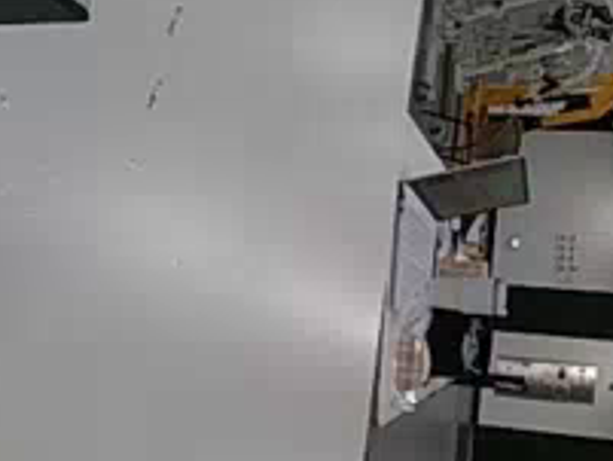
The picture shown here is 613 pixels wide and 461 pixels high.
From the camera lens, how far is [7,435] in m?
0.21

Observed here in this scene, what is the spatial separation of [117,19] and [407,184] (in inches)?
40.97

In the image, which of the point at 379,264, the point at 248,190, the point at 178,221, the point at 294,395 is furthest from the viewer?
the point at 379,264

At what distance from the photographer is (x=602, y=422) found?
661.3 cm

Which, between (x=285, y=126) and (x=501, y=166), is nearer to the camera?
(x=285, y=126)

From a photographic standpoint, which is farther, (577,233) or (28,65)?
(577,233)

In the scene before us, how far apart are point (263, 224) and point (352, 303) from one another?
215 mm

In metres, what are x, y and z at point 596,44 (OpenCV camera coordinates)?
(1.978, -1.279, 4.335)

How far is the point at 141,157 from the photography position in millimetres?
265

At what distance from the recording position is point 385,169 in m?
0.68

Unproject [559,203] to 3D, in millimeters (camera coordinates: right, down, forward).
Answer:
(2832, -314, 7101)

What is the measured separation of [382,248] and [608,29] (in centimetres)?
417.4

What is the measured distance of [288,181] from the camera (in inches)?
16.22

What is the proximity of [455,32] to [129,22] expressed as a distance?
210.42 inches

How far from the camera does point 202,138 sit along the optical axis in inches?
12.12

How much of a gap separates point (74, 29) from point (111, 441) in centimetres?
14.5

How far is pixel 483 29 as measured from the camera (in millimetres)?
5238

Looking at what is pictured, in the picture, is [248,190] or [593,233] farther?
[593,233]

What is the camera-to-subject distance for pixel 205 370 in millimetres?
319

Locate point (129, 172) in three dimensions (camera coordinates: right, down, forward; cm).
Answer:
(-6.3, -2.1, 25.9)

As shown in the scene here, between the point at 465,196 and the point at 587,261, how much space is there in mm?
6211

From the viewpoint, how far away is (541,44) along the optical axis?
4.82m

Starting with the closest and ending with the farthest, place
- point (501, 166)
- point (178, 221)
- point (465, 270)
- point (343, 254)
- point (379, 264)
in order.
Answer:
point (178, 221) → point (343, 254) → point (379, 264) → point (501, 166) → point (465, 270)
